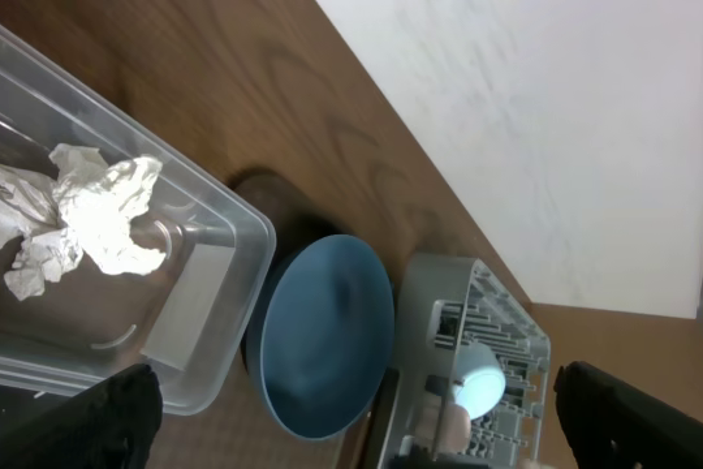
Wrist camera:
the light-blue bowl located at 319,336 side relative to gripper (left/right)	left
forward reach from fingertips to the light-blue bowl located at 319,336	12.0 inches
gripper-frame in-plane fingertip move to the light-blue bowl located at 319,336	1.6 inches to the left and 9.4 inches down
